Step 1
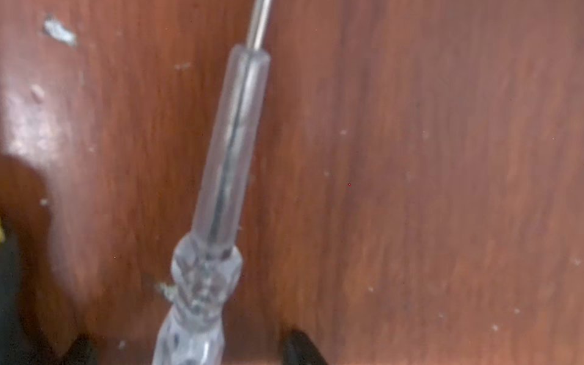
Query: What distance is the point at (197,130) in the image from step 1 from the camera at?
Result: About 7.1 centimetres.
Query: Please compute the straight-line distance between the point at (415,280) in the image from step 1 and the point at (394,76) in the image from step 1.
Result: About 4.4 centimetres.
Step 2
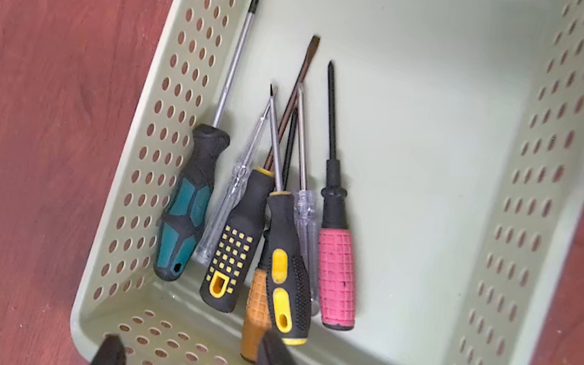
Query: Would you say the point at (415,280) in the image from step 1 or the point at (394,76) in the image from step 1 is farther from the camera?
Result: The point at (415,280) in the image from step 1.
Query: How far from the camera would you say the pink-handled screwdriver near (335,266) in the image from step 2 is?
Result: About 27.5 centimetres.
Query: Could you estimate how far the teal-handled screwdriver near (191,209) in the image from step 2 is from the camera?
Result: About 28.7 centimetres.
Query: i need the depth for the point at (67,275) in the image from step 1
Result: About 7.8 centimetres.
